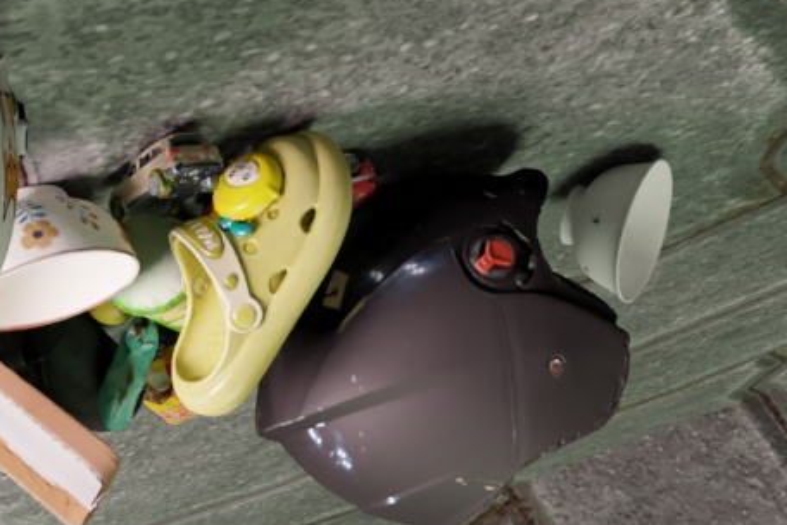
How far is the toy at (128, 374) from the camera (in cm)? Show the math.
Endpoints: (147, 319), (107, 431)
Physical span: about 8.4 cm
Span in the image = sqrt((147 - 107)^2 + (431 - 319)^2) = 119 px
Focal length: about 1580 px
Depth = focal length * physical span / span in the image = 1580 * 8.4 / 119 = 111.5 cm
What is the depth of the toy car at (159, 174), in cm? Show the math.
Endpoints: (109, 208), (220, 151)
Physical span: about 7.5 cm
Span in the image = sqrt((220 - 109)^2 + (208 - 151)^2) = 125 px
Depth = focal length * physical span / span in the image = 1580 * 7.5 / 125 = 94.8 cm
